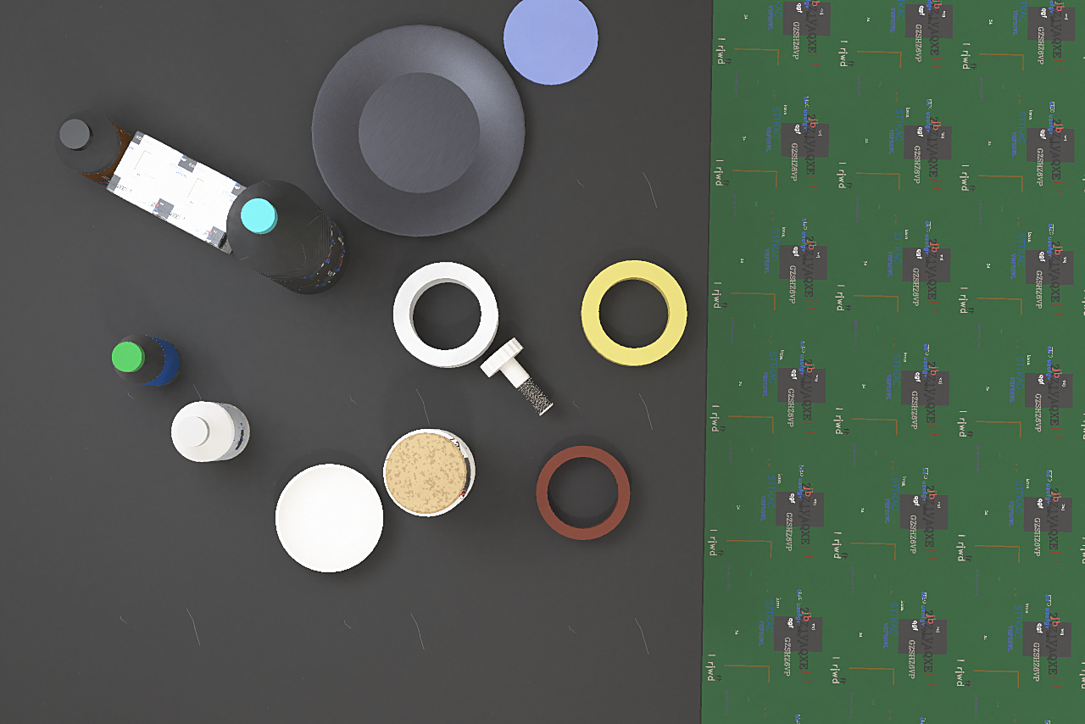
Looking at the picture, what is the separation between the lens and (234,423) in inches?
65.06

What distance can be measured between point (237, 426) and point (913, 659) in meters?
1.42

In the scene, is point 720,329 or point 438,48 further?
point 720,329

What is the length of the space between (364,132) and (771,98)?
3.708ft

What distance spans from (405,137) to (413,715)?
621 millimetres

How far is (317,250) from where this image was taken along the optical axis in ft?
5.02

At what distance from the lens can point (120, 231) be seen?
174.3 cm

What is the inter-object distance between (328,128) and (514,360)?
322mm

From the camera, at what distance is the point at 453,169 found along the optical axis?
174.1 cm

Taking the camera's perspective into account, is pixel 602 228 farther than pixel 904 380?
No

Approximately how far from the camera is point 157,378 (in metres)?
1.66

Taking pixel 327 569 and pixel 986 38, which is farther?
pixel 986 38

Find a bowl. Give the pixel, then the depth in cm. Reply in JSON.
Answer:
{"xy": [329, 518], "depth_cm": 172.5}

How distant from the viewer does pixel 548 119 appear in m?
1.75

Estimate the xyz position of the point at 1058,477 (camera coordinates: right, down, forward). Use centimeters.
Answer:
(85.4, 19.2, 266.8)

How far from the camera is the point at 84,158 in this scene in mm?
1639

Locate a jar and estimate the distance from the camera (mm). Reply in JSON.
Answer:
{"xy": [429, 471], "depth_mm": 1602}

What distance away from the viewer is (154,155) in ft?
5.49

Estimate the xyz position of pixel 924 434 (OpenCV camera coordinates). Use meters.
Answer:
(0.633, 0.120, 2.672)
